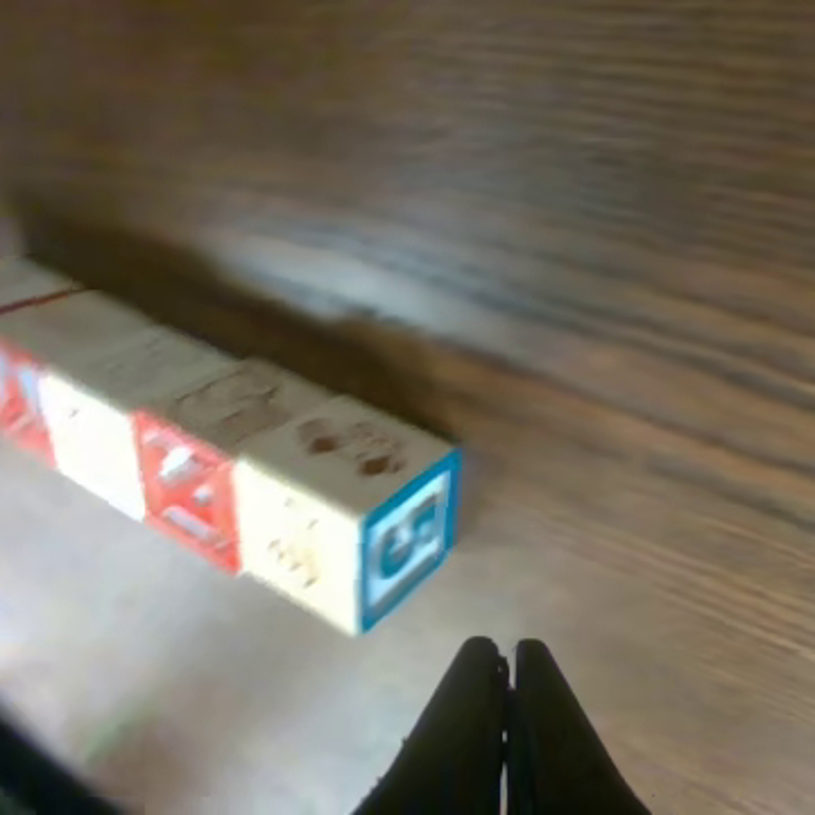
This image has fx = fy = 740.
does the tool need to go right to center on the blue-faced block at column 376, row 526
no
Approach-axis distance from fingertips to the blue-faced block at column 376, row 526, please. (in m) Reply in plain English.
Projected onto the approach axis, the distance from the fingertips to the blue-faced block at column 376, row 526 comes to 0.036 m.
